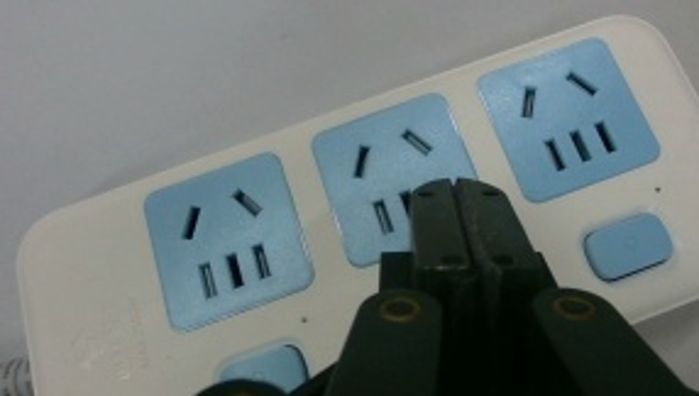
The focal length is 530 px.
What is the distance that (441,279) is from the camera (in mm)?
75

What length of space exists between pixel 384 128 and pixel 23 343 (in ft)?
0.389

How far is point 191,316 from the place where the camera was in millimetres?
122

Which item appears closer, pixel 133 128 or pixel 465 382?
pixel 465 382

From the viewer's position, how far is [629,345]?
0.059 m

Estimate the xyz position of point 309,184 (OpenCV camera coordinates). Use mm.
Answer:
(-9, -3, 126)

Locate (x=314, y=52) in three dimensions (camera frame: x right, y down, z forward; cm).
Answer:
(-1.1, -4.6, 16.8)

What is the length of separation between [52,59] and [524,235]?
0.551 feet

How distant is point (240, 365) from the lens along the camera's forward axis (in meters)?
0.118

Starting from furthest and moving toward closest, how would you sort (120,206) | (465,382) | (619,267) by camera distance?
(120,206), (619,267), (465,382)

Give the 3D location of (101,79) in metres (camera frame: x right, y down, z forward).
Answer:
(-0.078, -0.038, 0.177)

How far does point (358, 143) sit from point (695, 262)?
0.080 metres

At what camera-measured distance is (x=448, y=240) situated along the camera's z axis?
0.264ft

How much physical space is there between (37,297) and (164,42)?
0.287 ft

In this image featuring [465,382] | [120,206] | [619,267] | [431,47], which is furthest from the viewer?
[431,47]

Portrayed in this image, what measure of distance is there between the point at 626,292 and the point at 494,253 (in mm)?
52

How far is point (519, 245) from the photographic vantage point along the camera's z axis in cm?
7.7

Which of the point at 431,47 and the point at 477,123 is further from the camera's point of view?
the point at 431,47

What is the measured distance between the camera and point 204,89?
170 mm

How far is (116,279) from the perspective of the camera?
0.128 m

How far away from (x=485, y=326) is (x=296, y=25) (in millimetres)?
128

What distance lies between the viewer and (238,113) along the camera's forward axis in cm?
16.6

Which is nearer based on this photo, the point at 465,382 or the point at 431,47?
the point at 465,382
